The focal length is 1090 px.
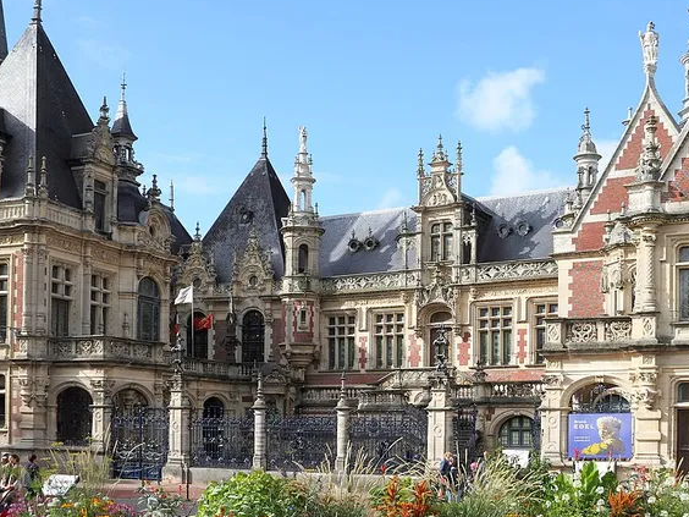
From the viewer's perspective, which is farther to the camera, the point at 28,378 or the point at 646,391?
the point at 28,378

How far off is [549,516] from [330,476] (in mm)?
4044

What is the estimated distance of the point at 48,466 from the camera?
113ft

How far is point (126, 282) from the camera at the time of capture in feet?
141

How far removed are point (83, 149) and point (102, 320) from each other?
257 inches

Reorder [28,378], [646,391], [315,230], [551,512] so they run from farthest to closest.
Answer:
[315,230] → [28,378] → [646,391] → [551,512]

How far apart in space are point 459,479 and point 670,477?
435 cm

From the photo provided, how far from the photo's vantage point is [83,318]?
4047 cm

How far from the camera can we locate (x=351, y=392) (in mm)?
45208

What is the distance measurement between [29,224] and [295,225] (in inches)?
511

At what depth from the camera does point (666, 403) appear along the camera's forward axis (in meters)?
26.5

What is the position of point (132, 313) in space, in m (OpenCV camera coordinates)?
(-8.23, 2.13, 42.87)

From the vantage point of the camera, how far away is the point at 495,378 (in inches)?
1695

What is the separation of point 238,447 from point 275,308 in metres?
15.0

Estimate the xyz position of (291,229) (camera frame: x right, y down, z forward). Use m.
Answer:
(-2.32, -1.29, 47.84)

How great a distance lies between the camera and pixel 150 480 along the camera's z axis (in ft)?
108

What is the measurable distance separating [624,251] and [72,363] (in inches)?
751

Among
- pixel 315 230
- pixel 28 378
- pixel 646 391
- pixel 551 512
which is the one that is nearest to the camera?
pixel 551 512

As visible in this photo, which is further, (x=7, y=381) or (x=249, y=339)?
(x=249, y=339)

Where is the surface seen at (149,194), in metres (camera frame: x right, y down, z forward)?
(-7.83, -2.56, 44.17)

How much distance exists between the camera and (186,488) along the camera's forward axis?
3092 centimetres

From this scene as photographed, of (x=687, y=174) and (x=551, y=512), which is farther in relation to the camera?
(x=687, y=174)

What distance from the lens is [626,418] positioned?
26655 millimetres
